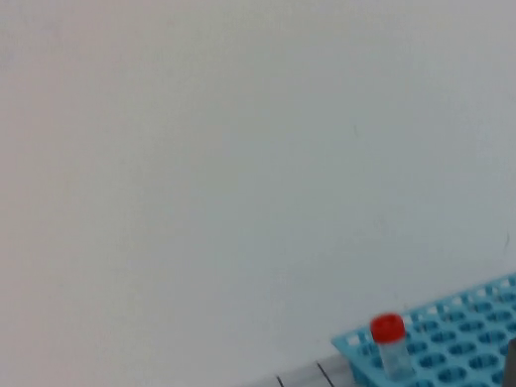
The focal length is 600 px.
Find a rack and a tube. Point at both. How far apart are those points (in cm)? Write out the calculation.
Rack: pixel (495, 344), depth: about 55.2 cm
Tube: pixel (388, 344), depth: about 53.3 cm
Offset in the image plane: about 9.9 cm
Depth offset = 55.2 - 53.3 = 1.9 cm
Straight-line distance = sqrt(offset in the image plane^2 + depth offset^2) = sqrt(9.9^2 + 1.9^2) = 10.1 cm
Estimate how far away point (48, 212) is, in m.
0.566
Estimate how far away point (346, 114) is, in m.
0.638
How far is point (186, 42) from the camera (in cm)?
56.9
